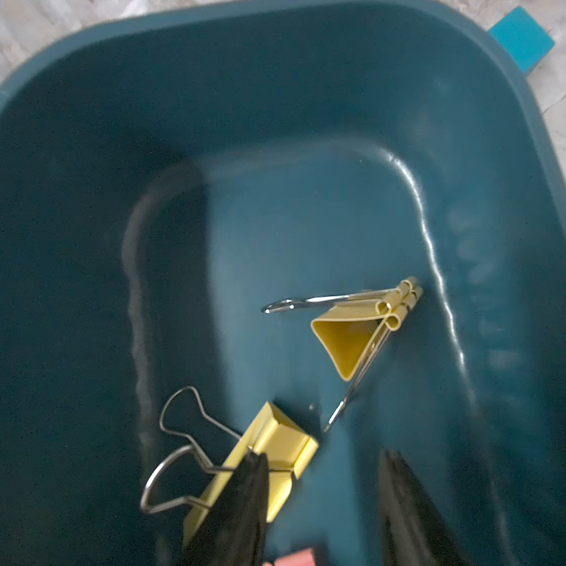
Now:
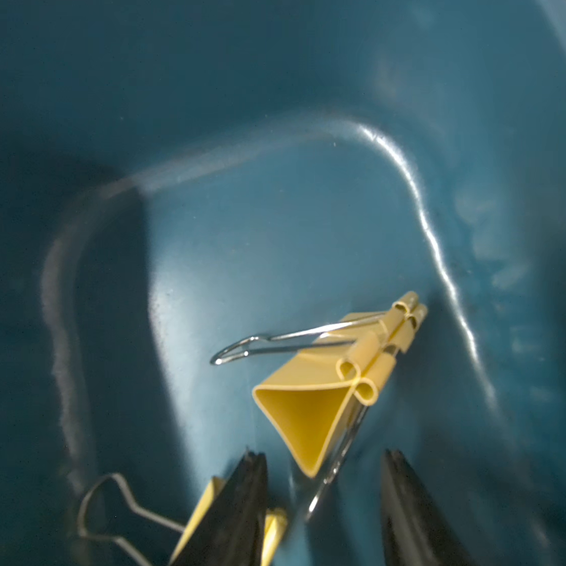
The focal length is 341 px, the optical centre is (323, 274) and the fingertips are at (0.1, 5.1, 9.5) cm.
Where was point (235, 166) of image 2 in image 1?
[282, 167]
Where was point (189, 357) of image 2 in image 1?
[236, 310]
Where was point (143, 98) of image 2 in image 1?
[229, 109]
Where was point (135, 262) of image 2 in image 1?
[197, 230]
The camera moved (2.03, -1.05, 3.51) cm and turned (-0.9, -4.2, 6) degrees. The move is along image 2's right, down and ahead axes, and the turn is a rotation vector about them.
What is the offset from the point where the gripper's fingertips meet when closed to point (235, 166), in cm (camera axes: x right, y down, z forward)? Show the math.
In image 1: (282, 167)
Lens distortion: small
With the camera's turn undone = (282, 167) rotated by (0.9, 4.2, -6) degrees = (296, 165)
Shift in x = 296 - 235 = 61 px
Pixels from centre = 296 - 323 = -27 px
Depth = (focal length × move right - pixels from centre × move ahead) / shift = (341 × 2.03 - (-27) × 3.51) / 61 = (692.23 - (-94.77)) / 61 = 787 / 61 = 12.9 cm
Right of the camera ≈ -3.4 cm
Down from the camera ≈ -3.8 cm
From the fingertips = (right, down, depth) - fingertips = (-3.4, -3.8, 12.9) - (0.1, 5.1, 9.5) = (-3.5, -8.9, 3.4) cm
Would the fingertips close on that exact spot? no
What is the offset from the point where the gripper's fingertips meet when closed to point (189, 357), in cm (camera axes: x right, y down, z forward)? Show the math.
In image 1: (236, 310)
Lens distortion: small
With the camera's turn undone = (236, 310) rotated by (0.9, 4.2, -6) degrees = (266, 312)
Shift in x = 266 - 189 = 77 px
Pixels from centre = 266 - 323 = -57 px
Depth = (focal length × move right - pixels from centre × move ahead) / shift = (341 × 2.03 - (-57) × 3.51) / 77 = (692.23 - (-200.07)) / 77 = 892.3 / 77 = 11.6 cm
Right of the camera ≈ -4.6 cm
Down from the camera ≈ 2.6 cm
From the fingertips = (right, down, depth) - fingertips = (-4.6, 2.6, 11.6) - (0.1, 5.1, 9.5) = (-4.7, -2.5, 2.1) cm
Would the fingertips close on that exact spot? no
